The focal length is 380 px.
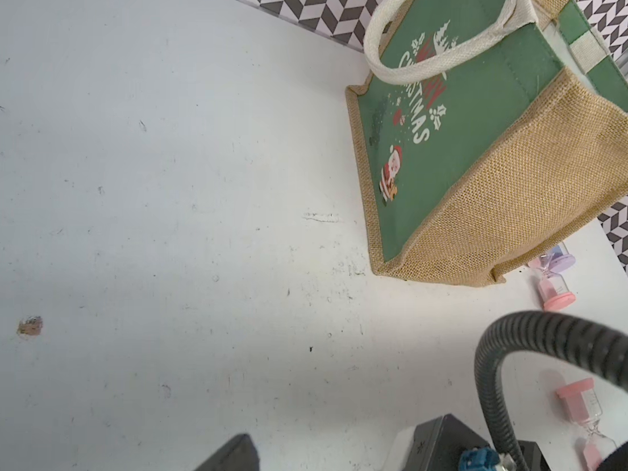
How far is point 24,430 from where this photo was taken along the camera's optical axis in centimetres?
24.4

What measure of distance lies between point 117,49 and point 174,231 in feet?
0.57

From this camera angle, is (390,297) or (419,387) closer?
(419,387)

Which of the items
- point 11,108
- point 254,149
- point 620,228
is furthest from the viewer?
point 620,228

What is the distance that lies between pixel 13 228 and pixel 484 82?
316mm

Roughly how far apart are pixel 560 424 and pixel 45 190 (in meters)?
0.48

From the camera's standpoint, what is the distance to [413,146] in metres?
0.33

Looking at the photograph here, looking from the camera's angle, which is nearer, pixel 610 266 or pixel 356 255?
pixel 356 255

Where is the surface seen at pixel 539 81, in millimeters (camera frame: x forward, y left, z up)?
(212, -142, 92)

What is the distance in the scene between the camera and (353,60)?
0.52 m

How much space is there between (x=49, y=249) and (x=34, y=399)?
8.3cm

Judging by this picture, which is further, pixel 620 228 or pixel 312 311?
pixel 620 228

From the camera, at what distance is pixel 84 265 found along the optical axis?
0.29 meters

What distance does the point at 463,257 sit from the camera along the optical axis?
34.4 cm

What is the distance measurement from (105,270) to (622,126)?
14.52 inches

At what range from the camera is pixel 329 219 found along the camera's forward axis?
378 mm

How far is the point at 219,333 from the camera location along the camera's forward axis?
29.5 cm

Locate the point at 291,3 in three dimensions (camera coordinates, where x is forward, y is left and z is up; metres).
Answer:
(0.507, 0.024, 0.282)

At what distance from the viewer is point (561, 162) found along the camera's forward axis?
25.5 cm

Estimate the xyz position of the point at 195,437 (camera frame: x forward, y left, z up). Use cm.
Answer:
(26.3, 6.7, -11.4)

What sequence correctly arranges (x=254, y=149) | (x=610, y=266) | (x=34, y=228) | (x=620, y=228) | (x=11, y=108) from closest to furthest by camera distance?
(x=34, y=228) → (x=11, y=108) → (x=254, y=149) → (x=610, y=266) → (x=620, y=228)

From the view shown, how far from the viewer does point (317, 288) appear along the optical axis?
13.32 inches

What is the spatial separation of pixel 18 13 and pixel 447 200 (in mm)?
363
